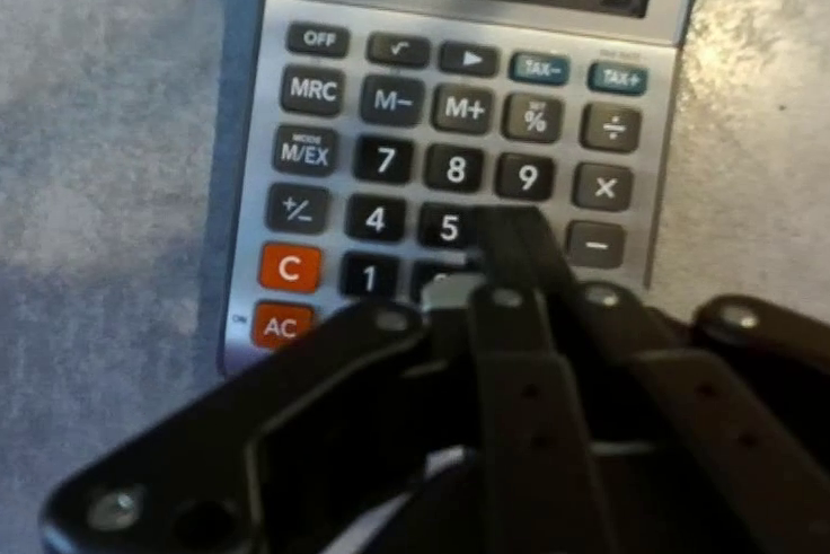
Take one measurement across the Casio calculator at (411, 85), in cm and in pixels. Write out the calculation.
Physical size ≈ 10.0 cm
Opposite edges: (258, 64), (670, 122)
Size in pixels = √((670 − 258)² + (122 − 64)²) = 416 px
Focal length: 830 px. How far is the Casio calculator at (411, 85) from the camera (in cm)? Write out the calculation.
Depth = focal length × physical size ÷ size in pixels = 830 × 10.0 ÷ 416 = 20.0 cm
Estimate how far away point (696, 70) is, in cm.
21.7
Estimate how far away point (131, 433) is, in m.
0.209
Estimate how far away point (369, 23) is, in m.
0.195
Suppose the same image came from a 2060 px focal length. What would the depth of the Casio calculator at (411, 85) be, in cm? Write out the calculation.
Depth = focal length × physical size ÷ size in pixels = 2060 × 10.0 ÷ 416 = 49.5 cm
